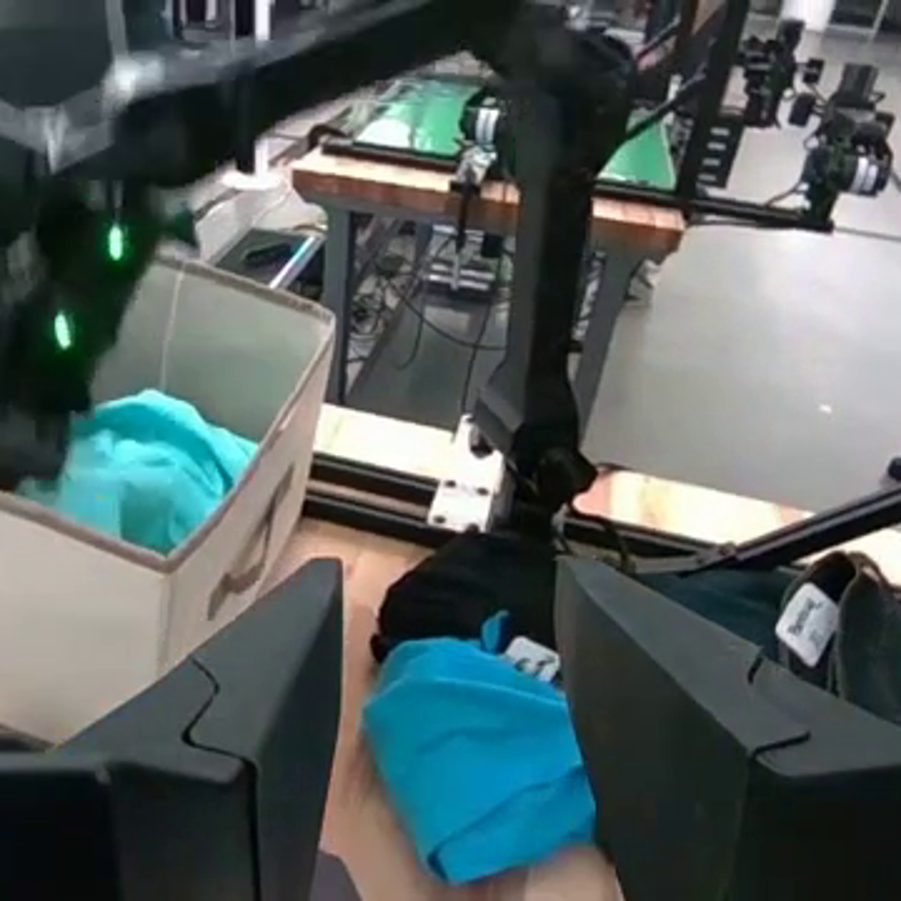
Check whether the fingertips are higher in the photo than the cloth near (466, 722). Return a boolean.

true

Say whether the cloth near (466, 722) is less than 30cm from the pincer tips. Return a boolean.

false

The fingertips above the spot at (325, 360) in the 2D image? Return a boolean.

false

